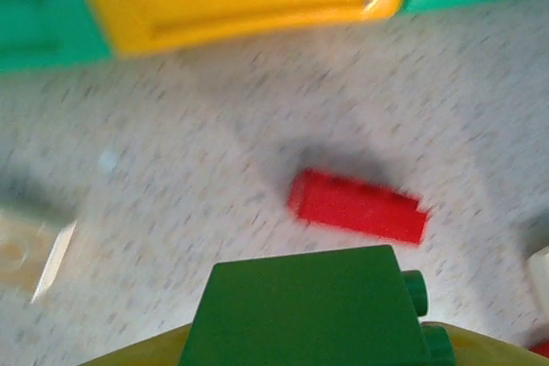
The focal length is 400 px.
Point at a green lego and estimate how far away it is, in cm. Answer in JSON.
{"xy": [307, 350], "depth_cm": 6.7}
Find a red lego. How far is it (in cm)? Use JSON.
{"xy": [327, 199], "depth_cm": 18.1}
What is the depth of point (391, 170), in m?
0.220
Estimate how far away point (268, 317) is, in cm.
7.5
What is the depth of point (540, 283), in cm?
24.1
